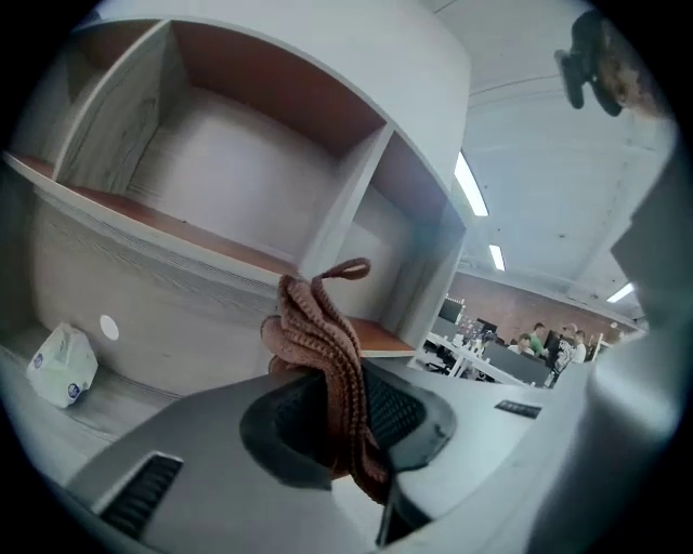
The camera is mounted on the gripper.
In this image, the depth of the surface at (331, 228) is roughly 15.6 centimeters.
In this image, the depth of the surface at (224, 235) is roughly 20.8 centimeters.
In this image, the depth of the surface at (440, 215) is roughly 29.2 centimeters.
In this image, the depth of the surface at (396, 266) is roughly 39.3 centimeters.
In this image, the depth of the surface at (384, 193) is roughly 31.2 centimeters.
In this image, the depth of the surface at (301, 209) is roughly 25.4 centimeters.
